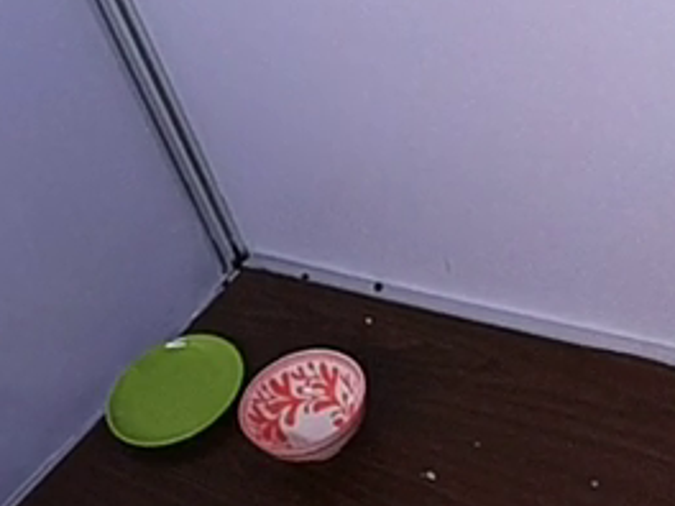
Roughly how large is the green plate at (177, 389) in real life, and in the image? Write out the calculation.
Physical size ~ 15.2 cm
Edge pixels: (108, 424), (241, 358)
Apparent size = sqrt((241 - 108)**2 + (424 - 358)**2) = 148 px
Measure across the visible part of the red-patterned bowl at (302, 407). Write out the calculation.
Physical size ~ 11.1 cm
Edge pixels: (239, 405), (364, 405)
Apparent size = 364 - 239 = 125 px
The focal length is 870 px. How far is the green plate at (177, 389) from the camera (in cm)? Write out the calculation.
Distance = focal length * physical size / apparent size = 870 * 15.2 / 148 = 89.4 cm
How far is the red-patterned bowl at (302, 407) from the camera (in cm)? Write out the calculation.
Distance = focal length * physical size / apparent size = 870 * 11.1 / 125 = 77.3 cm
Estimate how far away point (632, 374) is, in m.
0.679
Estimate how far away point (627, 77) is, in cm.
57.5
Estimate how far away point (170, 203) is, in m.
1.015
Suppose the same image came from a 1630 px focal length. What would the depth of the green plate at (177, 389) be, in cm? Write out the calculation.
Distance = focal length * physical size / apparent size = 1630 * 15.2 / 148 = 167.4 cm
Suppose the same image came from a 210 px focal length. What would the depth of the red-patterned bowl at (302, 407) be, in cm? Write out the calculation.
Distance = focal length * physical size / apparent size = 210 * 11.1 / 125 = 18.6 cm
